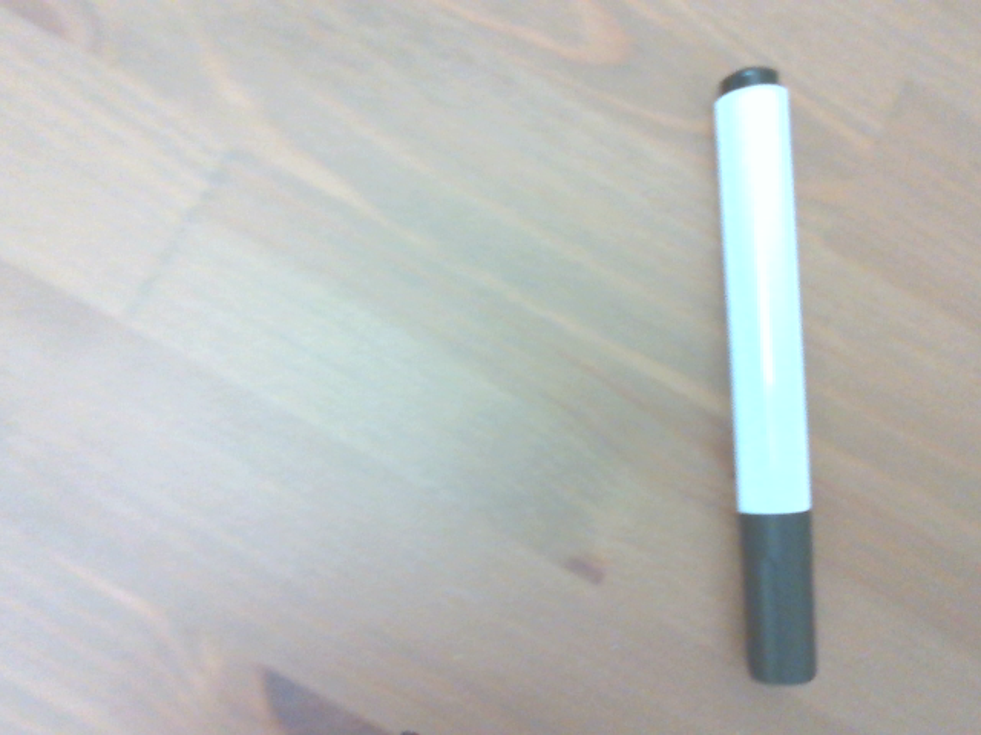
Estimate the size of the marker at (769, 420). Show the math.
Physical size ≈ 13.0 cm
Edge pixels: (749, 68), (785, 684)
Size in the image = √((785 - 749)² + (684 - 68)²) = 617 px
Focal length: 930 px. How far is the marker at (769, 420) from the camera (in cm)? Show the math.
Depth = focal length · physical size / size in the image = 930 · 13.0 / 617 = 19.6 cm
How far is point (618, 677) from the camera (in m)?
0.199
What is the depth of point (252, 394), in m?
0.196
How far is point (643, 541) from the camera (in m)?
0.202
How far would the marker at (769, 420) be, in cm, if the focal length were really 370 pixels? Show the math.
Depth = focal length · physical size / size in the image = 370 · 13.0 / 617 = 7.8 cm
